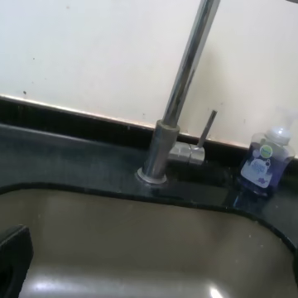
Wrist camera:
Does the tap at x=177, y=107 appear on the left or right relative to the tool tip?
right

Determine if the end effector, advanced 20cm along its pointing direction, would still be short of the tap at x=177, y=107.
yes

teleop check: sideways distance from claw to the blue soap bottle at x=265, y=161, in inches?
6.8in right

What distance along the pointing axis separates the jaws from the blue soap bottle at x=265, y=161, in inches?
approximately 13.4in

